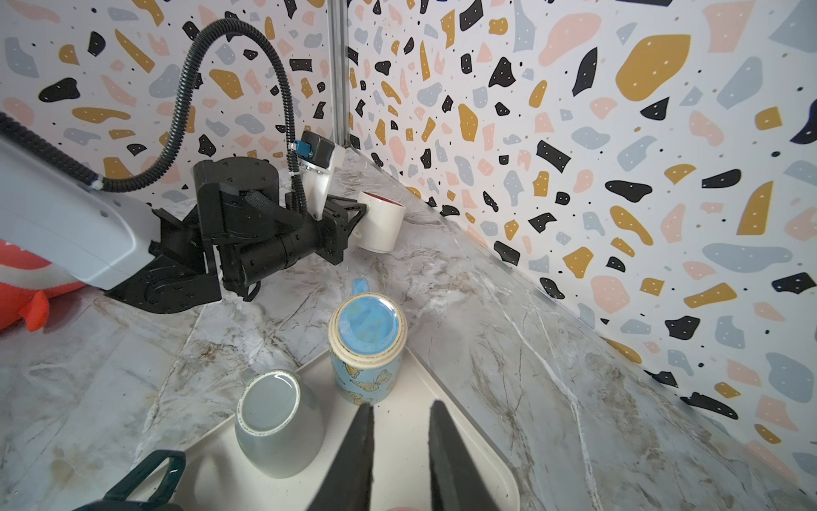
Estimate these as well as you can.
> Based on this wrist cam shot, is the upside-down blue butterfly mug @ 366,350 left of where the TCP is now?
Yes.
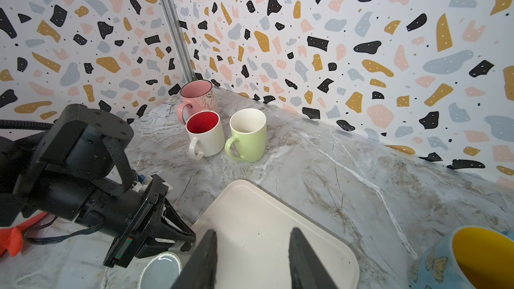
> Based on this wrist cam shot, is the grey mug @ 159,271 left of where the TCP is now?
Yes.
